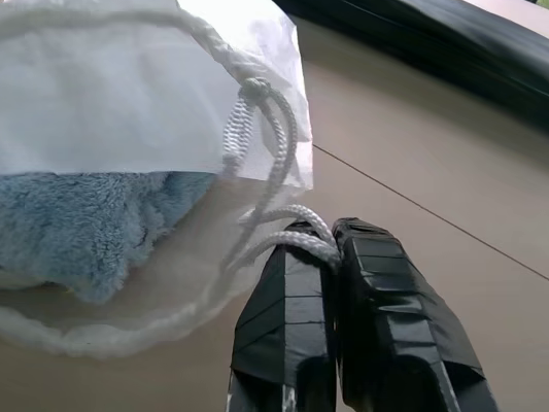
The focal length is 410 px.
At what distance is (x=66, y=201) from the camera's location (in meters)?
0.12

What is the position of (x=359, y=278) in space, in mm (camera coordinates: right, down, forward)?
(14, 12, 68)

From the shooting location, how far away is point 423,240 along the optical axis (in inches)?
8.17

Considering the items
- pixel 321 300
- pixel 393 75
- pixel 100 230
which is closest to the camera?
pixel 321 300

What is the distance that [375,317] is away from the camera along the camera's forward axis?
6.2cm

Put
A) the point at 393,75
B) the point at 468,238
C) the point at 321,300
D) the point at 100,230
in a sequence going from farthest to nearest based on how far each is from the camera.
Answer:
the point at 393,75 → the point at 468,238 → the point at 100,230 → the point at 321,300

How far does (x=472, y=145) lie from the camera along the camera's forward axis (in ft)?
0.88

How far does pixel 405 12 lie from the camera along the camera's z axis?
313 mm

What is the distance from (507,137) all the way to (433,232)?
124 mm

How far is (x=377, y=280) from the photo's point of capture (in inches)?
2.63

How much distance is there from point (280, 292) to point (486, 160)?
0.789 feet

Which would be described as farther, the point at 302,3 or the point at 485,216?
the point at 302,3

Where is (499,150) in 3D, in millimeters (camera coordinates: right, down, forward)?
(152, -37, 269)

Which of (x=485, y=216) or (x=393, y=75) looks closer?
(x=485, y=216)

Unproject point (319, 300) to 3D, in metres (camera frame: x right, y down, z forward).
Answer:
(0.007, 0.015, 0.065)

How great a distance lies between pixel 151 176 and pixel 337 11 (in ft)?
0.90

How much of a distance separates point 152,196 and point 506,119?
0.893ft

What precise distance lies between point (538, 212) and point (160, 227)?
8.39 inches

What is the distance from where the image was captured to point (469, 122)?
28.6 centimetres

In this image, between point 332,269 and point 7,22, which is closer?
point 332,269

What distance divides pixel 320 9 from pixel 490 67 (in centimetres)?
14.8

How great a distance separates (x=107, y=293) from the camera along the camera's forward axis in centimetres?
12.6

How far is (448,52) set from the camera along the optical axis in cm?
30.9
